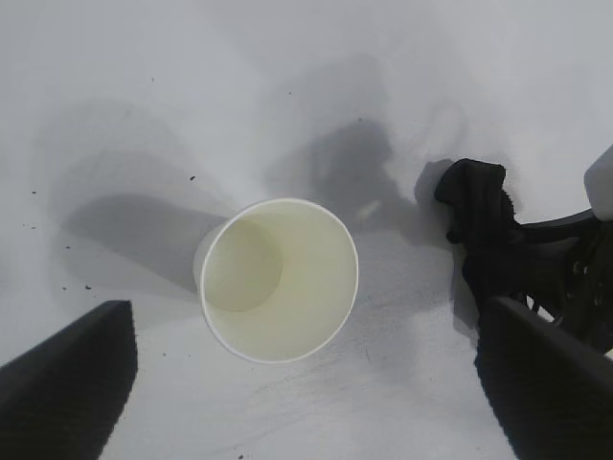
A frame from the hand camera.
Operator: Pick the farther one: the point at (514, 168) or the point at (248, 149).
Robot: The point at (514, 168)
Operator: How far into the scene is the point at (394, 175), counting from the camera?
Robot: 32.5 centimetres
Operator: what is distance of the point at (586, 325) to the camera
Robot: 24.8 centimetres
